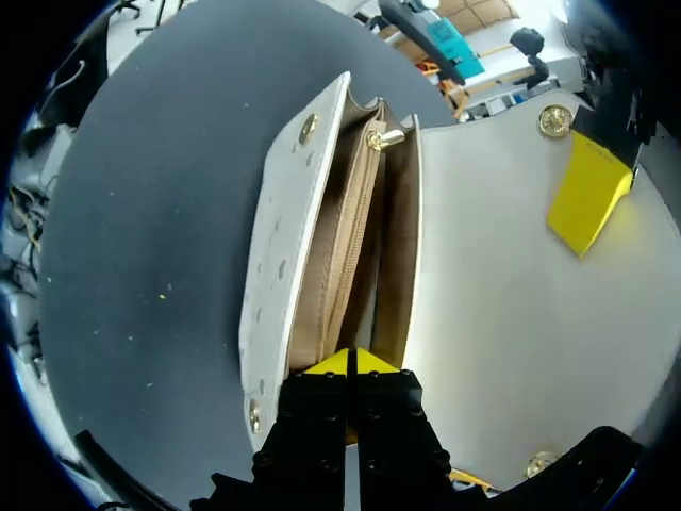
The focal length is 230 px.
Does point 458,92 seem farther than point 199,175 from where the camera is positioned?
Yes

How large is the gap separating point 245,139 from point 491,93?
140.45 inches

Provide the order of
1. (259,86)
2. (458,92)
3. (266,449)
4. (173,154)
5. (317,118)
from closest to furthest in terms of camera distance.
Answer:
(266,449), (317,118), (173,154), (259,86), (458,92)

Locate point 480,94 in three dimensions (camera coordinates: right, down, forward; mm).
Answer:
(1813, -2414, 2125)

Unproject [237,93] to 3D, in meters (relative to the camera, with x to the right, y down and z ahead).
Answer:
(-0.116, -0.173, 0.156)

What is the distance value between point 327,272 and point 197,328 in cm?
12.6

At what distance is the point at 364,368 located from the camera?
0.091 metres

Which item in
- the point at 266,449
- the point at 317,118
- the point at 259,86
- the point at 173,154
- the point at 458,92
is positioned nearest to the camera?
the point at 266,449

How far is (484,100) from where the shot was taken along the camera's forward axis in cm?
216.5

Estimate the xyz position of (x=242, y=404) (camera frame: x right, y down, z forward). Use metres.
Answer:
(-0.094, 0.119, 0.148)

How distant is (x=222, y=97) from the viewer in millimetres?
147

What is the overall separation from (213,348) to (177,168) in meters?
0.146

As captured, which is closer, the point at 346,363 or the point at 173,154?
the point at 346,363

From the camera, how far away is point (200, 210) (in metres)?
0.143

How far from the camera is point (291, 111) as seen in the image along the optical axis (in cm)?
19.7

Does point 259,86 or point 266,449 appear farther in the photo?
point 259,86

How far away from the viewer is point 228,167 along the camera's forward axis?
0.516 ft

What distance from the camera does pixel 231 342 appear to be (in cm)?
15.3

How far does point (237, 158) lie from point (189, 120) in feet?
0.212

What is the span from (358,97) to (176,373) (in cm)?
38.7

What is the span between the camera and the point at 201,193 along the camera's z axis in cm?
14.3

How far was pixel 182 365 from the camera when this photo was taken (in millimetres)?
123

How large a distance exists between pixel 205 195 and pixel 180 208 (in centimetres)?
2.4
